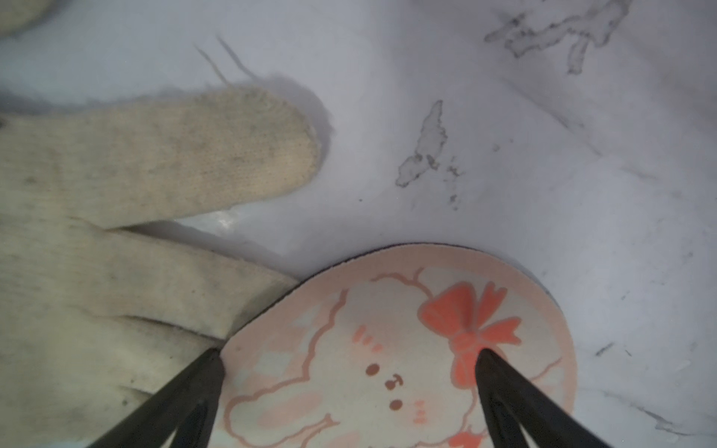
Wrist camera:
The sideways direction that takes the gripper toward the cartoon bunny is right.
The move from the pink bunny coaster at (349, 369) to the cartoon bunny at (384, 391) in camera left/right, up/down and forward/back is 0.6 in to the right, 0.4 in down and 0.2 in forward.
